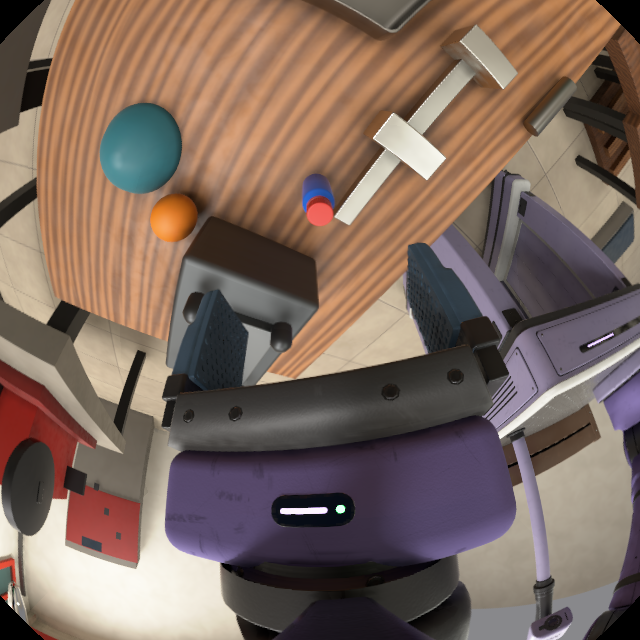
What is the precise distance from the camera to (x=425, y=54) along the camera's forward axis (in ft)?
0.473

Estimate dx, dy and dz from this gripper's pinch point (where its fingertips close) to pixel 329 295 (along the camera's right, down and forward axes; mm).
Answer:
(16, -25, 273)

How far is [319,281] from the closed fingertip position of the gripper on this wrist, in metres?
0.254

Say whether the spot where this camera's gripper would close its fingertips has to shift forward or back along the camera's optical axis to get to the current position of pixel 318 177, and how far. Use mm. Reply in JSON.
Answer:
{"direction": "forward", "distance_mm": 114}

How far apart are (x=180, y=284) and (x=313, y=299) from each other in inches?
5.85

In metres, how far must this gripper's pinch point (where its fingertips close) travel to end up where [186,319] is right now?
0.156

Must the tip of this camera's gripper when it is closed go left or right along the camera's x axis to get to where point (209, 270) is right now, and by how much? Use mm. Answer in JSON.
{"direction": "left", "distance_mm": 108}

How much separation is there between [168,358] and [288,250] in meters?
0.246

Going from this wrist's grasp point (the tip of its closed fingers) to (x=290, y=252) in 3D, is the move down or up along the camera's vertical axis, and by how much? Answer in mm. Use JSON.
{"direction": "up", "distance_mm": 74}

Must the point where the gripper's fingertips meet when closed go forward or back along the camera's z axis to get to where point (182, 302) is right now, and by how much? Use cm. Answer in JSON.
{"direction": "forward", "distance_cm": 13.0}

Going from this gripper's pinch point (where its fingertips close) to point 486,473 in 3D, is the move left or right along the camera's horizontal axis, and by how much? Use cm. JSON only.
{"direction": "right", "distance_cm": 3.8}

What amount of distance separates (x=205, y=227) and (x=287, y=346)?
0.546ft

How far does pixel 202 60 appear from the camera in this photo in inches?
5.54

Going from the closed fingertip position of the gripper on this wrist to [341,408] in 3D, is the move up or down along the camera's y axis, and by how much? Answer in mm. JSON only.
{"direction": "down", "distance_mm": 36}

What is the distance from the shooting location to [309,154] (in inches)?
9.47

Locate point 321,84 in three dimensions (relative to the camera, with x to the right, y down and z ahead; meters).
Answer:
(0.002, -0.238, 0.180)

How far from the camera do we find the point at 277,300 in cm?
26.9

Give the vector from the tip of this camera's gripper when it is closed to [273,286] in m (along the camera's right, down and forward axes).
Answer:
(-0.047, -0.021, 0.131)

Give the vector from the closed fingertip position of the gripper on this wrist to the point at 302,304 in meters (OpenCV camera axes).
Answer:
(-0.018, -0.003, 0.146)

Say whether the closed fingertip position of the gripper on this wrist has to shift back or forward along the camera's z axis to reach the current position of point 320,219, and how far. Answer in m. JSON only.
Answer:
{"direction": "forward", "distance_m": 0.085}
